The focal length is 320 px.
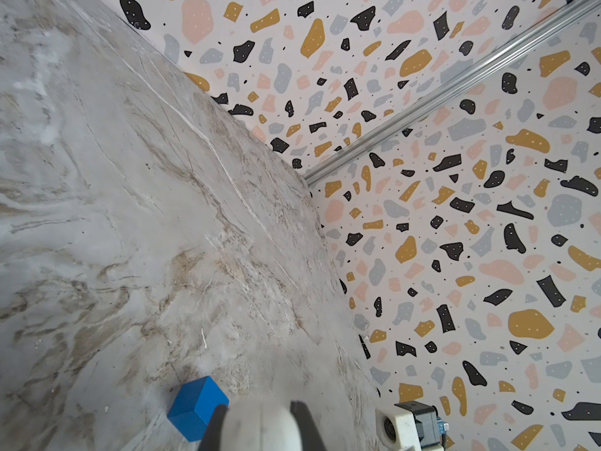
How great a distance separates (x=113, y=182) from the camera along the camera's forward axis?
27.5 cm

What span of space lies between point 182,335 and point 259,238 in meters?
0.23

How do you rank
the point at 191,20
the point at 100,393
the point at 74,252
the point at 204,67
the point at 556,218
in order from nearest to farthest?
the point at 100,393
the point at 74,252
the point at 191,20
the point at 204,67
the point at 556,218

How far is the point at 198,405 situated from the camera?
0.22 meters

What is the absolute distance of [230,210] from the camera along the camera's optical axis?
0.44 m

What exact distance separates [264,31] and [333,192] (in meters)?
0.44

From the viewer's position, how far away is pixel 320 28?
1.889 ft

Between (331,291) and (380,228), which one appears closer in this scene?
(331,291)

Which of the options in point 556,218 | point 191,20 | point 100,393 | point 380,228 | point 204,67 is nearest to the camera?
point 100,393

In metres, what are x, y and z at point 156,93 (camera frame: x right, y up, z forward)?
(-0.191, 0.161, 0.401)

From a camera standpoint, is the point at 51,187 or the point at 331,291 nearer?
the point at 51,187

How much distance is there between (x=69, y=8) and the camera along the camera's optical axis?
324mm

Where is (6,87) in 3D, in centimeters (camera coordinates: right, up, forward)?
(-22.6, 9.9, 22.0)

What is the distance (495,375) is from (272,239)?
0.51m

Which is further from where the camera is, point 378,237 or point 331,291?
point 378,237

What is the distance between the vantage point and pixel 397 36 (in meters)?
0.65

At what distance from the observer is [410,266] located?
77.3 cm

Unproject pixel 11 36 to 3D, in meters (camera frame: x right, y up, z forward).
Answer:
(-0.243, 0.148, 0.243)

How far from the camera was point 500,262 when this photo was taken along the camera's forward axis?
2.324 ft

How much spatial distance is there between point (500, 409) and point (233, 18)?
80.6 centimetres

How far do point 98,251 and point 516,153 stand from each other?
2.635 feet

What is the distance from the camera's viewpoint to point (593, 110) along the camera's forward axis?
2.314 ft

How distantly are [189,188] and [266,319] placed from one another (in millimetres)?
185
